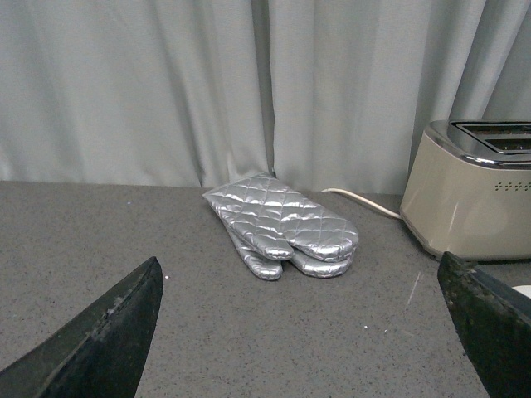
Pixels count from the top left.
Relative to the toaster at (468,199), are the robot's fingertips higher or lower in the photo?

lower

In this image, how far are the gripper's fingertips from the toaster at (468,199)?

44.0 centimetres

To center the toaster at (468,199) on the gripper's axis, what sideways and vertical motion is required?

right by 26.8 centimetres, down by 15.2 centimetres

